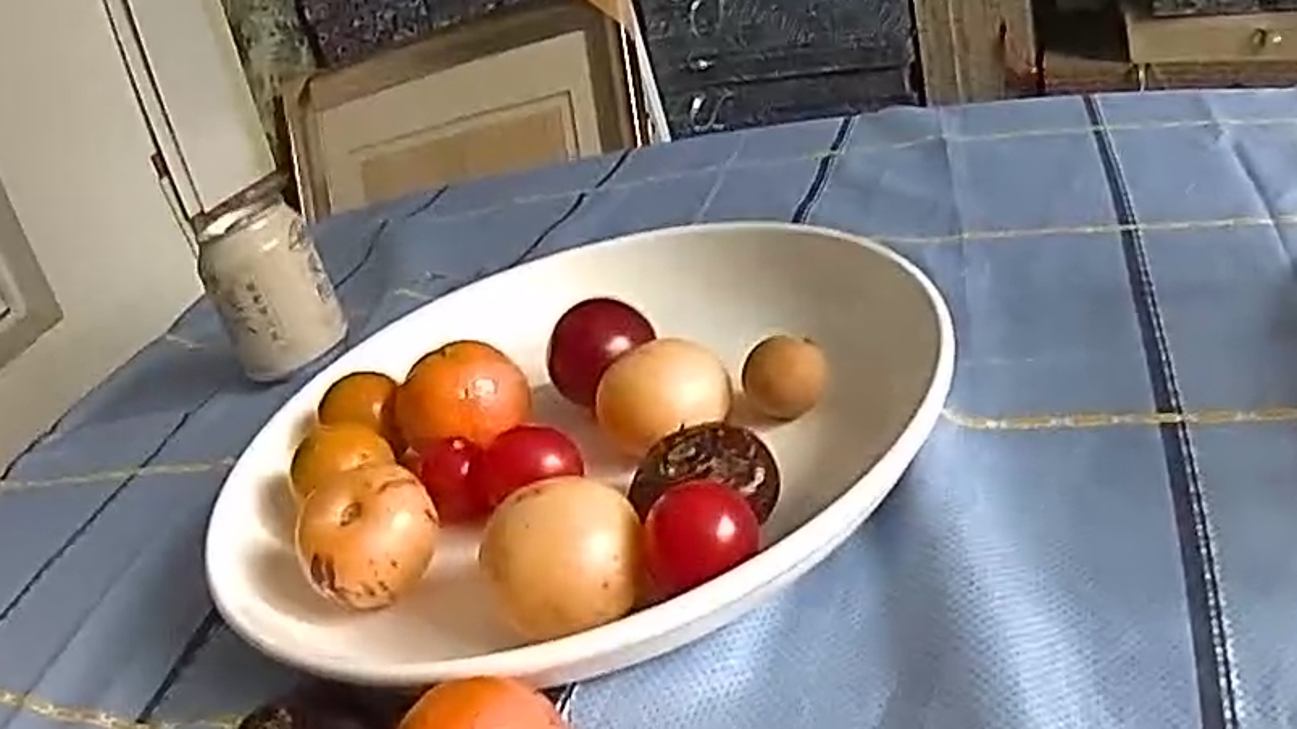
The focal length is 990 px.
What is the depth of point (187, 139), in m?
1.418
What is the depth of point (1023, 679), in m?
0.224
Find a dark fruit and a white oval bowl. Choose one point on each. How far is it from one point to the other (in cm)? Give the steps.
Dark fruit: at (729, 458), depth ≈ 27.6 cm
White oval bowl: at (721, 283), depth ≈ 40.2 cm
Offset across the image ≈ 7.8 cm
Depth offset = 40.2 − 27.6 = 12.6 cm
Total distance = √(offset across the image² + depth offset²) = √(7.8² + 12.6²) = 14.8 cm
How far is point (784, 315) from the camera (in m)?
0.380
